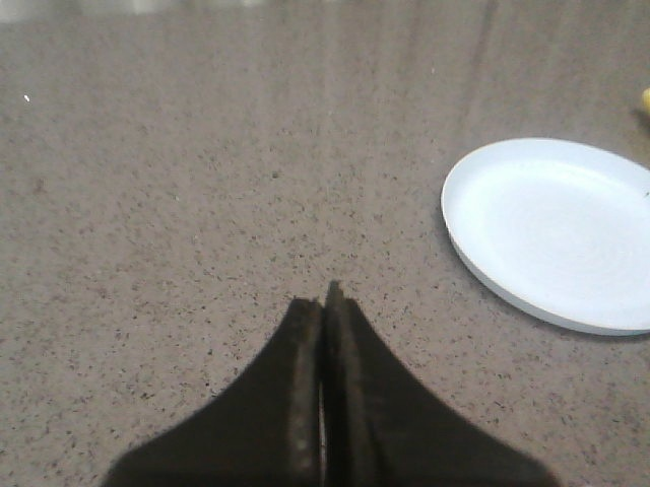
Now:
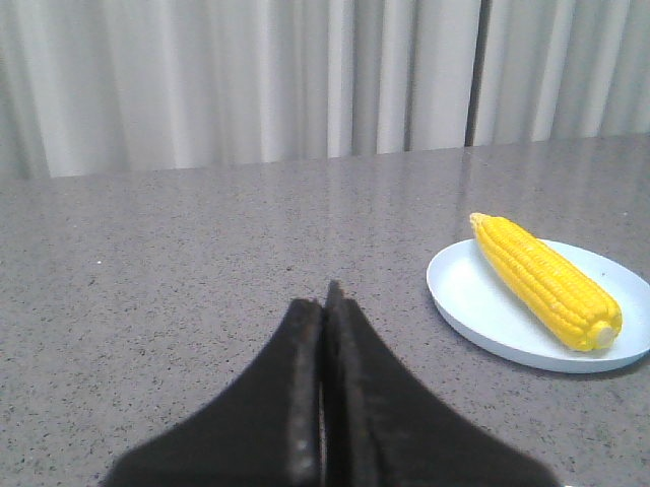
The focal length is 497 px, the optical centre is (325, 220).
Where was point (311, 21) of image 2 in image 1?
out of view
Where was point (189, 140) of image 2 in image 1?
out of view
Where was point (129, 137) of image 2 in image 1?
out of view
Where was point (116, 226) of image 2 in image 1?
[63, 103]
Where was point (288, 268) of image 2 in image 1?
[275, 174]
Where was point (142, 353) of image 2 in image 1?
[102, 295]
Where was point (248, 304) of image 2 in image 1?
[227, 226]
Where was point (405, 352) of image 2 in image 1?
[410, 299]
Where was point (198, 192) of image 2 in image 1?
[163, 52]
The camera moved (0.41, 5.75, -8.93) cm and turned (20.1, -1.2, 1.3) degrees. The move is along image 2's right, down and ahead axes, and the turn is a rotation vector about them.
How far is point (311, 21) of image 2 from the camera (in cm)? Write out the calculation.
Match in image 1: out of view, so can't triangulate
Depth ≈ 73.9 cm
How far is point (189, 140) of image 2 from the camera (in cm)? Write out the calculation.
Match in image 1: out of view, so can't triangulate
Depth ≈ 74.6 cm
